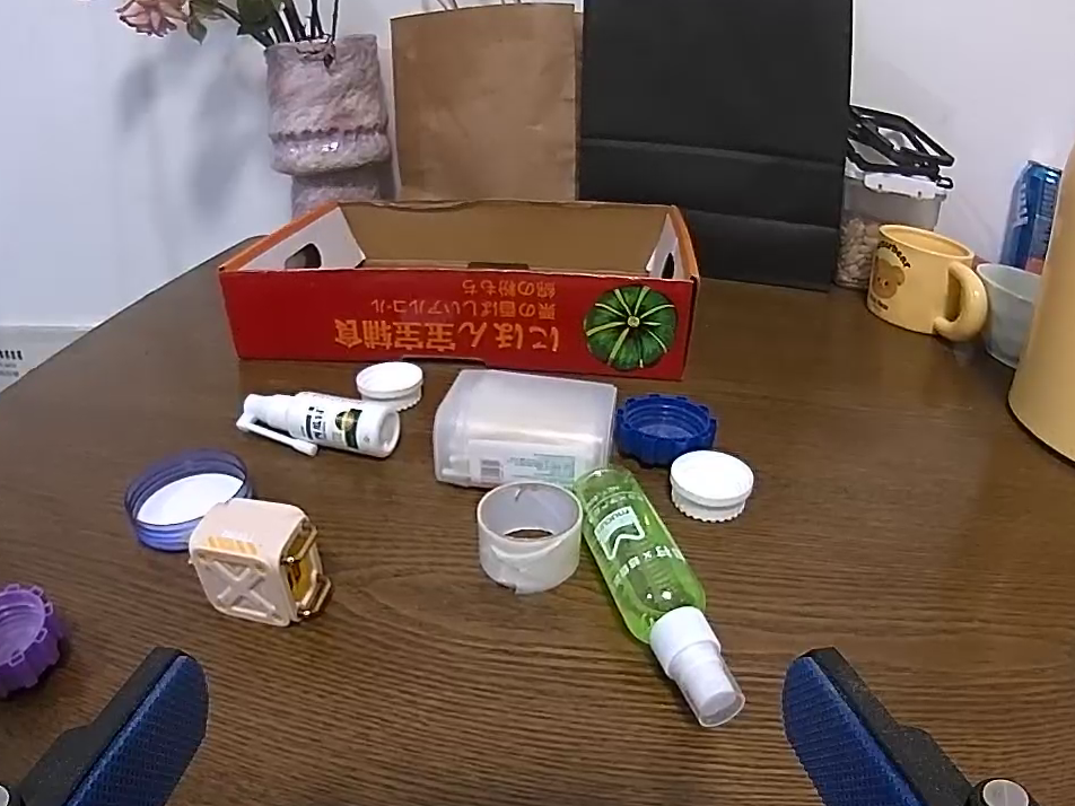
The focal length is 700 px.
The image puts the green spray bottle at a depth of 0.242 m.
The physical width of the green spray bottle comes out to 0.030 m.
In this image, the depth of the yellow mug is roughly 0.500 m.
